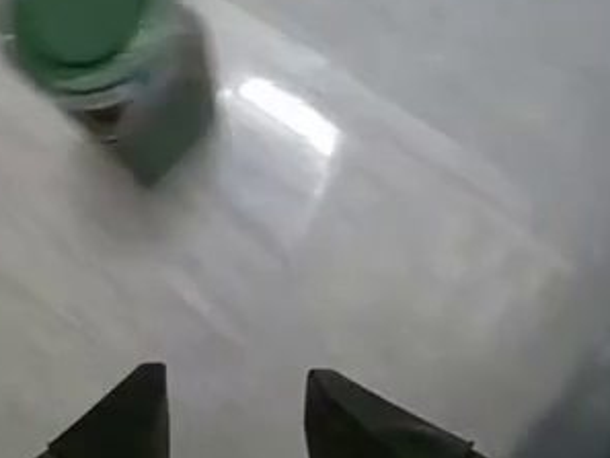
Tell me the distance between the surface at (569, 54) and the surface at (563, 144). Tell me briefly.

Around 3.4 centimetres.

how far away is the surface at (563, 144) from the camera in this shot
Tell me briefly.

Estimated at 26.8 centimetres.

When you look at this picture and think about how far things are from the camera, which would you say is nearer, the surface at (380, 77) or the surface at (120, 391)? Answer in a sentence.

It's the surface at (120, 391).

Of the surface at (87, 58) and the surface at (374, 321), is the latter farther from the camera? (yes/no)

Yes

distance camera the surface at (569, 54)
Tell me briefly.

27.2 centimetres, roughly.

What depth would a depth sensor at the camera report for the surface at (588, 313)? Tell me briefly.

Estimated at 26.1 centimetres.

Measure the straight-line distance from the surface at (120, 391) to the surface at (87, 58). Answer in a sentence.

That's roughly 8.8 centimetres.

